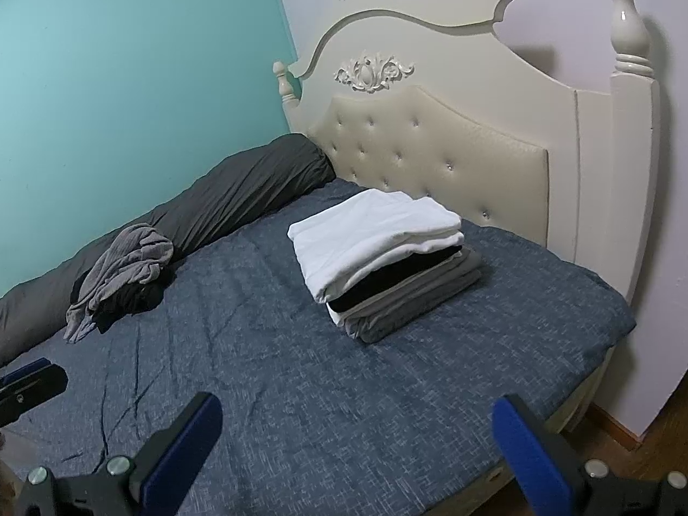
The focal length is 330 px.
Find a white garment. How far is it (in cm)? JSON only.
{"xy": [348, 246], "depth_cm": 48.9}
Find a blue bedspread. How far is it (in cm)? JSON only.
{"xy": [345, 437], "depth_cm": 42.4}
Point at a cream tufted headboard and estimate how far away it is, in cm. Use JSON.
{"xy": [414, 99], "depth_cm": 67.9}
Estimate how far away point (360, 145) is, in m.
0.986
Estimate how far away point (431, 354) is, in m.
0.491
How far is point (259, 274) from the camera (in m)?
0.882
